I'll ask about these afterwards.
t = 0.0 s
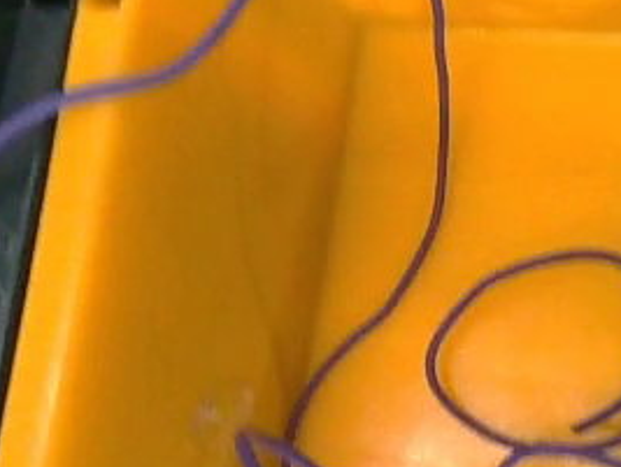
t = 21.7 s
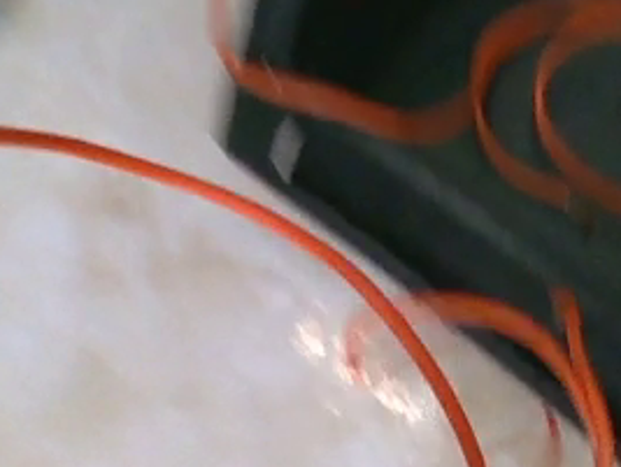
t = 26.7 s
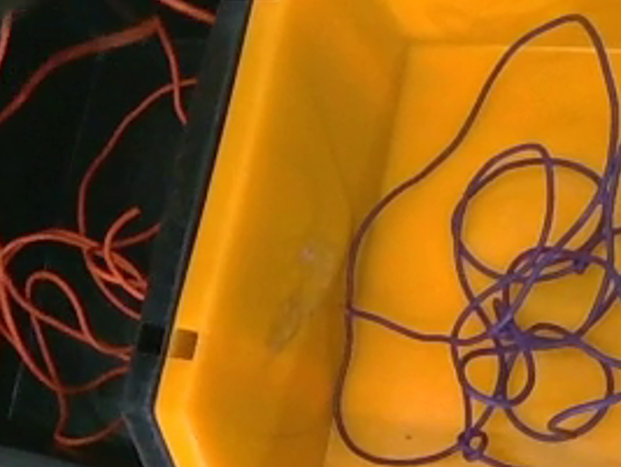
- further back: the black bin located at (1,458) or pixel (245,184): the black bin located at (1,458)
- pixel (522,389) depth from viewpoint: 245mm
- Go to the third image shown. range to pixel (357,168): 266mm
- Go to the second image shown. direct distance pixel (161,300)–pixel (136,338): 10mm
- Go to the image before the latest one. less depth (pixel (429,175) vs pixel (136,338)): pixel (429,175)
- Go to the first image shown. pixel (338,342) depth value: 186mm
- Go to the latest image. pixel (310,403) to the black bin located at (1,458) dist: 92mm
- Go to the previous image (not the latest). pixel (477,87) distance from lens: 206mm
